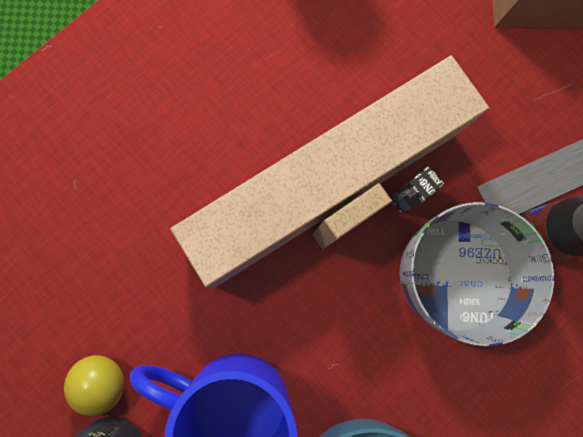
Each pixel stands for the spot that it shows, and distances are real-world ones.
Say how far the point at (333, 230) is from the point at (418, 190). 75 mm
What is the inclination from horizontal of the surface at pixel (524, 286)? 83 deg
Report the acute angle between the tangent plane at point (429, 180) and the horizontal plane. 0 deg
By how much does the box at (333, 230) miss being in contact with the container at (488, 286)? 33 mm
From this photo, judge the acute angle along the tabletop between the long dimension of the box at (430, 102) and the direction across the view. 33 deg
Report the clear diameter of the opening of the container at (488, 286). 97 mm
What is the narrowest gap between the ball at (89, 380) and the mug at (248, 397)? 22 mm
